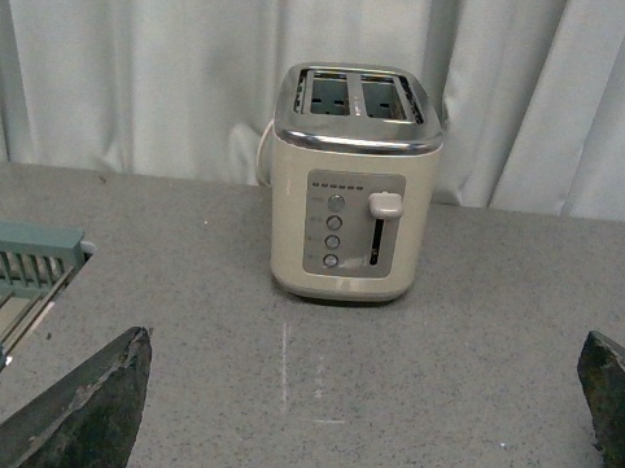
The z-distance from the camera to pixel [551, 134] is 653 millimeters.
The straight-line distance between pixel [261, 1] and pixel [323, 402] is 485 millimeters.
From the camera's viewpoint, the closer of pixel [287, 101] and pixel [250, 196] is pixel [287, 101].
